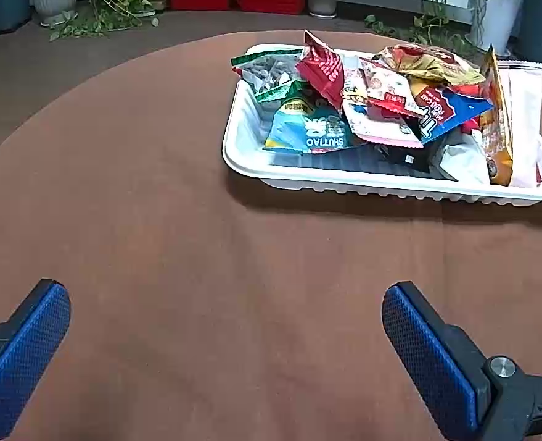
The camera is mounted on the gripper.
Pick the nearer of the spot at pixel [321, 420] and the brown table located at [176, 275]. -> the spot at pixel [321, 420]
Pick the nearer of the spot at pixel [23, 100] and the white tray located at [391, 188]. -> the white tray located at [391, 188]
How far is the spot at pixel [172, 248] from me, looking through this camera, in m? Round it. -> 0.23 meters
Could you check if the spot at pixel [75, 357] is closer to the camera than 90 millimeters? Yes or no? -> no
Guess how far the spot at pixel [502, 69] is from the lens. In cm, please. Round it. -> 28 centimeters
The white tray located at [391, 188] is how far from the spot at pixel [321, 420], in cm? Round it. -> 15 centimeters
